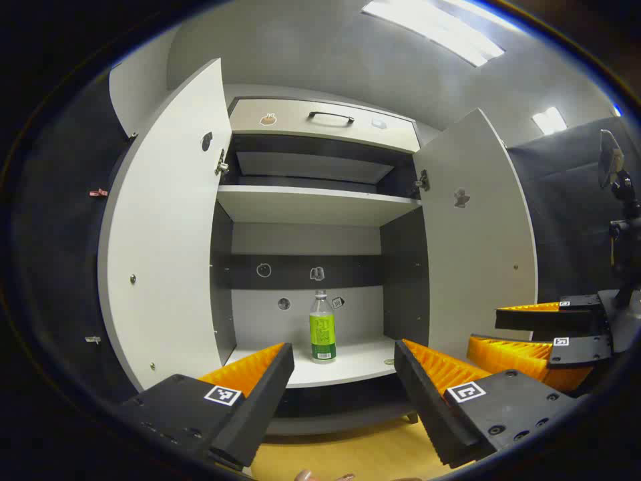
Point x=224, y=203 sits 48 centimeters from the camera.
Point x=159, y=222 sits 20 centimeters from the camera.
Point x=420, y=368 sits 9 centimeters from the camera.
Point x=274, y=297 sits 62 centimeters from the camera.
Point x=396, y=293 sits 60 centimeters from the camera.
